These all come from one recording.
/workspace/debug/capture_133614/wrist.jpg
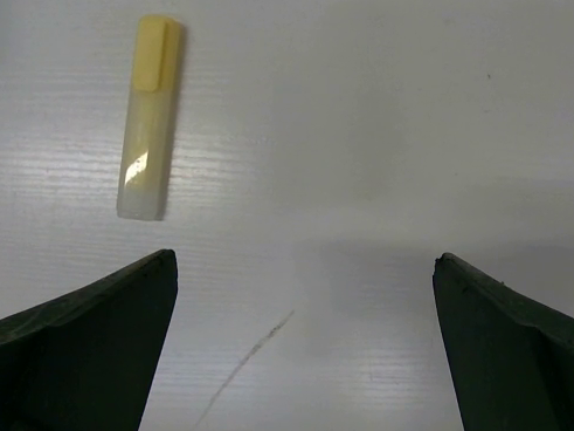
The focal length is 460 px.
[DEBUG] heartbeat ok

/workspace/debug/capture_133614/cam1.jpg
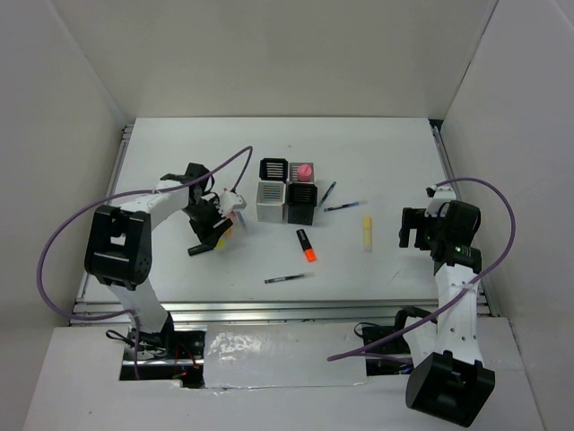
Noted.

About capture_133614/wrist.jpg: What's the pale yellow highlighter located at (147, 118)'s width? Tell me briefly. The pale yellow highlighter located at (147, 118): about 2.7 centimeters.
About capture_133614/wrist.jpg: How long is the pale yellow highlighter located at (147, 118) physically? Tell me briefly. About 11.8 centimeters, I think.
